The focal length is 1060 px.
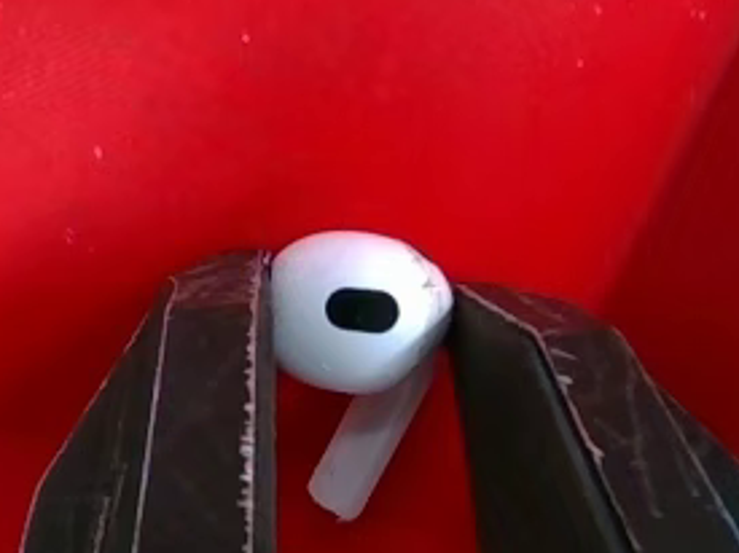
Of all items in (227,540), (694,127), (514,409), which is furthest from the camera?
(694,127)

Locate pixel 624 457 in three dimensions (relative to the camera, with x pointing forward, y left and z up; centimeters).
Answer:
(7.1, -1.7, -1.2)

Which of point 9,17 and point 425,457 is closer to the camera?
point 9,17

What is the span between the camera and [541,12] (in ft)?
0.323

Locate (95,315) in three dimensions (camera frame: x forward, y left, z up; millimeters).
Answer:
(102, 27, -4)

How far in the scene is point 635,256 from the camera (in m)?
0.109

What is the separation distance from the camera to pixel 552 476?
0.074 meters

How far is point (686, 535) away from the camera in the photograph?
66mm

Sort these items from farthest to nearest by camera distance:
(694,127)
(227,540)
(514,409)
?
(694,127) > (514,409) > (227,540)

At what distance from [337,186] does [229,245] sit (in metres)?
0.012

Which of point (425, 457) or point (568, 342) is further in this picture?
point (425, 457)

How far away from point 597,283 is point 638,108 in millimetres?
18

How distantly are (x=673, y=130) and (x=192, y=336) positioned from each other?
5.4 cm

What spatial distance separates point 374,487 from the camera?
10.8 cm

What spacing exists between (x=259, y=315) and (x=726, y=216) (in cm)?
4.4

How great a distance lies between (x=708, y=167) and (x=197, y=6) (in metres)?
0.050

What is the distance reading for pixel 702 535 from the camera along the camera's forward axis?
0.066 metres

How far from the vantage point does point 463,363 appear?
0.095 m

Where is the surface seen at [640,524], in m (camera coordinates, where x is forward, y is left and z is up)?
(0.066, -0.016, -0.015)

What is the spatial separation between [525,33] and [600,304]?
30mm

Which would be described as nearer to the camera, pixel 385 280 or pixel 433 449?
pixel 385 280

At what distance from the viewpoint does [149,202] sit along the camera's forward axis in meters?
0.099

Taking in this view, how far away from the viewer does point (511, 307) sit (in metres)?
0.091
